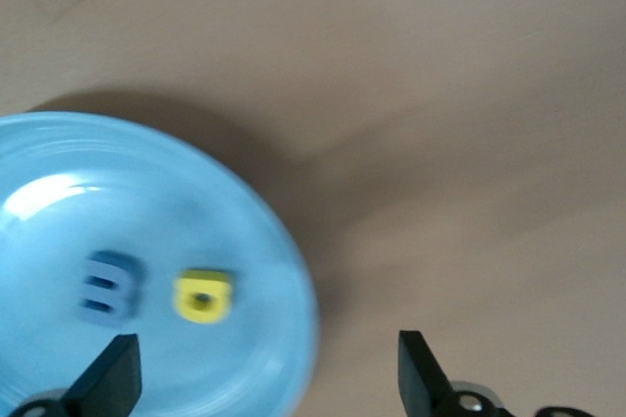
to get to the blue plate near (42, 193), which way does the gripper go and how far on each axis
Left: 10.5 centimeters / up: 5.1 centimeters / forward: 3.6 centimeters

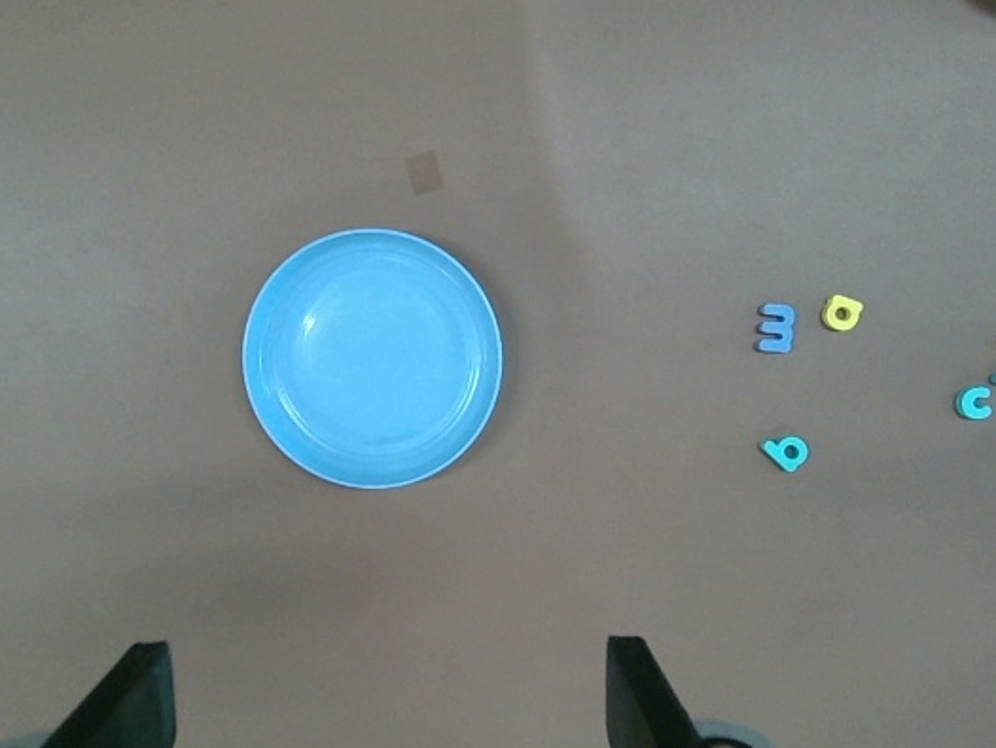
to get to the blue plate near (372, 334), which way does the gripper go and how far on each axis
Left: 4.3 centimeters / up: 5.8 centimeters / forward: 41.3 centimeters

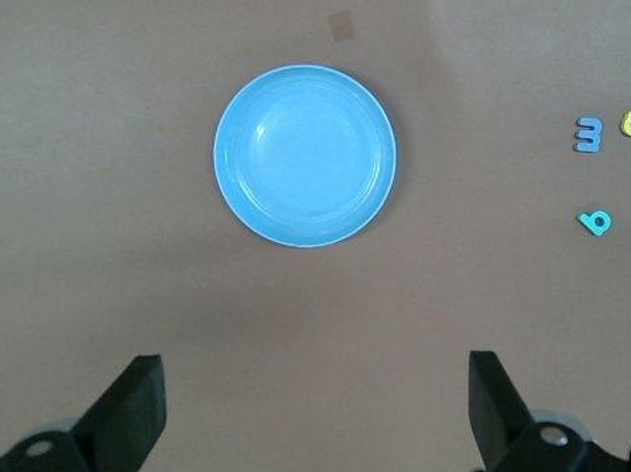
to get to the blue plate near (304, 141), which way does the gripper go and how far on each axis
Left: 4.3 centimeters / up: 5.5 centimeters / forward: 41.3 centimeters

